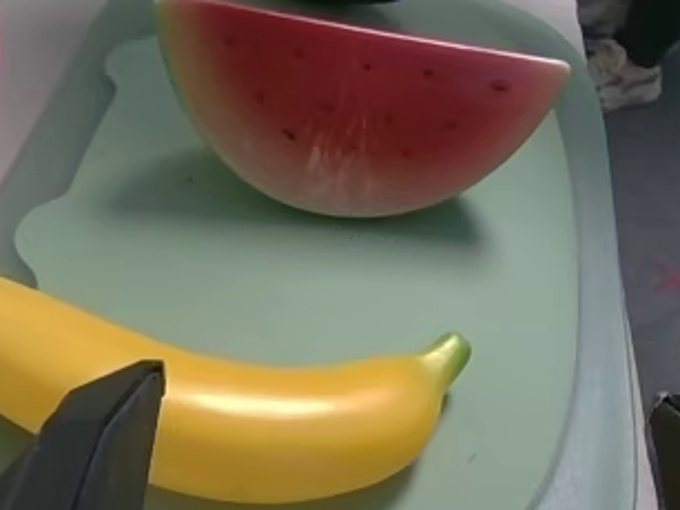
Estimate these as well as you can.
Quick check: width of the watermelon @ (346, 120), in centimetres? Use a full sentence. For the watermelon @ (346, 120), the width is 6.2 cm.
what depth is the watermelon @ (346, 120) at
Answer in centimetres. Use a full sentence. Relative to the camera, the watermelon @ (346, 120) sits at a depth of 28.0 cm.
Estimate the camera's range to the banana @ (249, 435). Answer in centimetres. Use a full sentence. From where the picture was taken, the banana @ (249, 435) is about 21.4 cm away.
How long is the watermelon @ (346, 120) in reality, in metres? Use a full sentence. End to end, the watermelon @ (346, 120) spans about 0.110 m.
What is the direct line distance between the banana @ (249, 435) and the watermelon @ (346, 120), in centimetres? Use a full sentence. The distance of the banana @ (249, 435) from the watermelon @ (346, 120) is about 11.9 cm.
